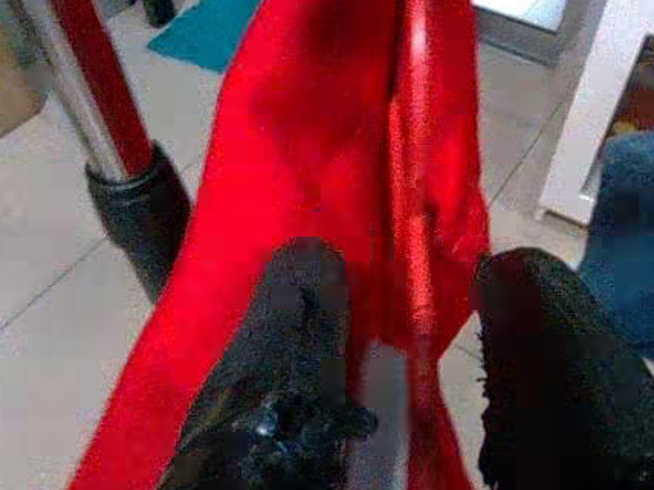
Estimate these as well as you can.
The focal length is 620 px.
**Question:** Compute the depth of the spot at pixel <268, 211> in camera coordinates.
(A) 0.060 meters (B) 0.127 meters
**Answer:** B

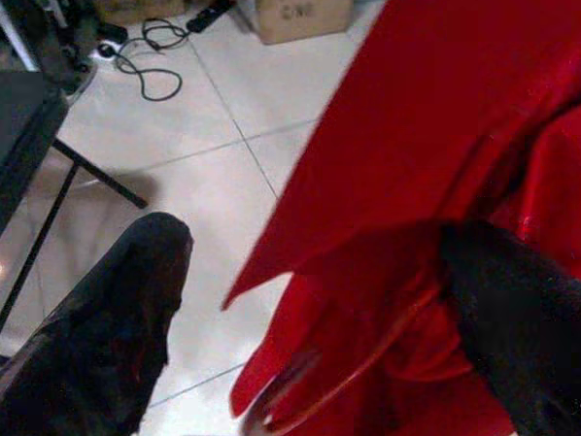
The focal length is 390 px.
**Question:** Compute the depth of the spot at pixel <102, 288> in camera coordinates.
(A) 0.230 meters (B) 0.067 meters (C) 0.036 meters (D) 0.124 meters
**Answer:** B

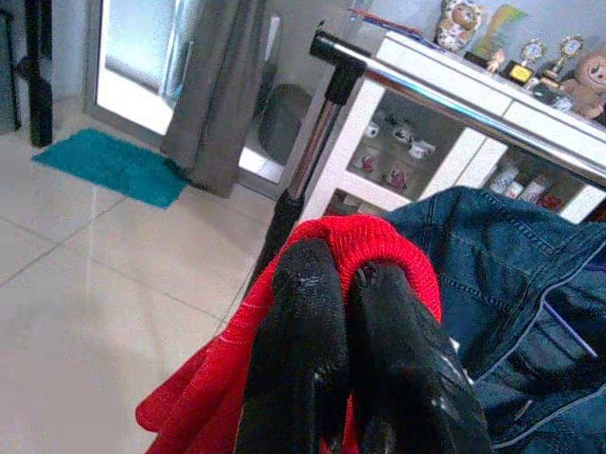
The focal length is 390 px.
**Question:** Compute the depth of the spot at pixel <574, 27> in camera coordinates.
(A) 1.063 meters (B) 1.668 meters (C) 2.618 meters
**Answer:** A

